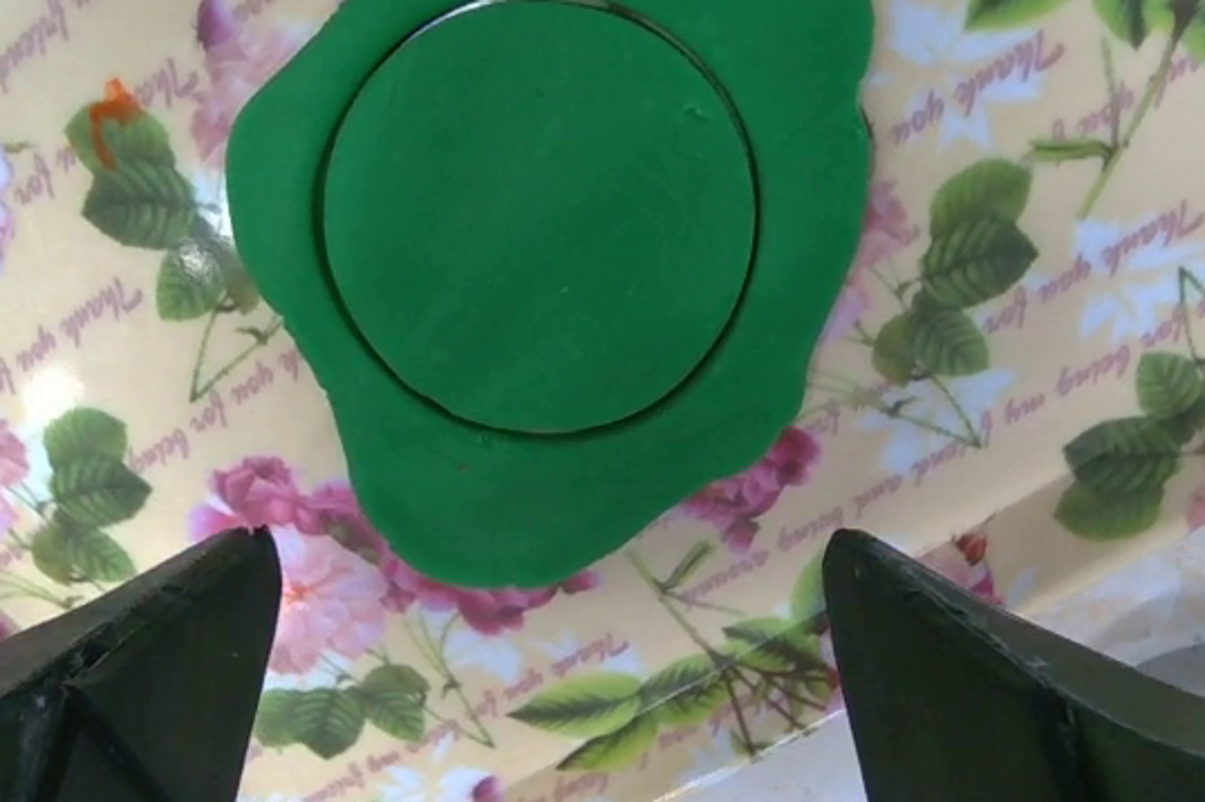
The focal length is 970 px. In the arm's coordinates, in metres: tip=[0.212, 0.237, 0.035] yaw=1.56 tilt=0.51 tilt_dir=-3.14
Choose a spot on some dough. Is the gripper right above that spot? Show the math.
Dough: pixel (561, 433)
Where the gripper would land: (546, 505)
Gap right in the image ~ 0.003 m
Gap up in the image ~ 0.013 m
Image right, in the arm's axes = (cos(yaw), sin(yaw)) = (cos(1.56), sin(1.56)) = (0.011, 1.000)
Image up, in the arm's axes = (-sin(yaw), cos(yaw)) = (-1.000, 0.011)
Move = gap right * image right + gap up * image up = 0.003 * (0.011, 1.000) + 0.013 * (-1.000, 0.011) = (-0.013, 0.003) m
Goal = tip + move = (0.212, 0.237) + (-0.013, 0.003) = (0.199, 0.240) m
Distance to move = sqrt((-0.013)**2 + 0.003**2) = 0.013 m
Lined up (within 0.02 m)? 0.013 < 0.02, so yes
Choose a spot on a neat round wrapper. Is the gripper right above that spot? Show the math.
Neat round wrapper: pixel (538, 207)
Where the gripper would land: (546, 505)
Gap right in the image ~ -0.001 m
Gap up in the image ~ 0.049 m
Image right, in the arm's axes = (cos(yaw), sin(yaw)) = (cos(1.56), sin(1.56)) = (0.011, 1.000)
Image up, in the arm's axes = (-sin(yaw), cos(yaw)) = (-1.000, 0.011)
Move = gap right * image right + gap up * image up = -0.001 * (0.011, 1.000) + 0.049 * (-1.000, 0.011) = (-0.049, 0.000) m
Goal = tip + move = (0.212, 0.237) + (-0.049, 0.000) = (0.163, 0.237) m
Distance to move = sqrt((-0.049)**2 + 0.000**2) = 0.049 m
Lined up (within 0.02 m)? 0.049 >= 0.02, so no
